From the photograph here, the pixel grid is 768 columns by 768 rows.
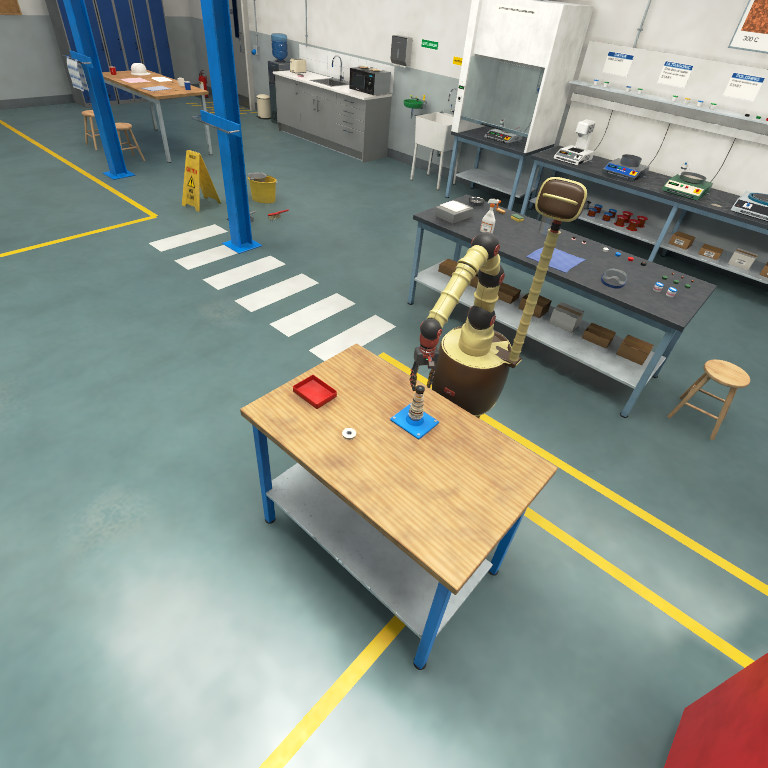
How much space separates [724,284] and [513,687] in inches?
206.72

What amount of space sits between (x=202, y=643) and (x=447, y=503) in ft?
4.380

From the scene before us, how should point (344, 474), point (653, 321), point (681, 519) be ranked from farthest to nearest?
1. point (653, 321)
2. point (681, 519)
3. point (344, 474)

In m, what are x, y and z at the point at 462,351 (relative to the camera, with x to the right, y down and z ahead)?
(0.385, -0.159, 2.393)

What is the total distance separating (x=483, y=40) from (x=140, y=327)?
16.257ft

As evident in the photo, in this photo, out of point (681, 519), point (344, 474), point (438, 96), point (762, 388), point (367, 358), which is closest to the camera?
point (344, 474)

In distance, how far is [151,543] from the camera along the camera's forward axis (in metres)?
2.571

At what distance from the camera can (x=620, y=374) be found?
11.689ft

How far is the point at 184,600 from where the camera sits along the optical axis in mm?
2363

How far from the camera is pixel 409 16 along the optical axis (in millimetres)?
6785

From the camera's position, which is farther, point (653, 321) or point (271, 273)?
point (271, 273)

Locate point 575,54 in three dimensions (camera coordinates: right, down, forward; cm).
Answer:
(217.5, -374.2, 554.0)

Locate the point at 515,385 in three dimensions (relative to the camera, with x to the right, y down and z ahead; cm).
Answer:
(102.9, 1.2, 381.9)

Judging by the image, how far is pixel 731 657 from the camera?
2370mm

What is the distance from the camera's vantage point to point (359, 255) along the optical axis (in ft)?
17.359

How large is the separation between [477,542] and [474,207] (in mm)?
3349

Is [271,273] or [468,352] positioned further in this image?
[271,273]

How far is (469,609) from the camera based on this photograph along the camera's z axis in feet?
8.017

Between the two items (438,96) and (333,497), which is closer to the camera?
(333,497)

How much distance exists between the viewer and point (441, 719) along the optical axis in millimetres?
2075

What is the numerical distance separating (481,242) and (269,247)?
3.835 metres

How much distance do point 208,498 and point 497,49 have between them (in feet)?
18.756

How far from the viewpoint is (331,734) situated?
200.3cm
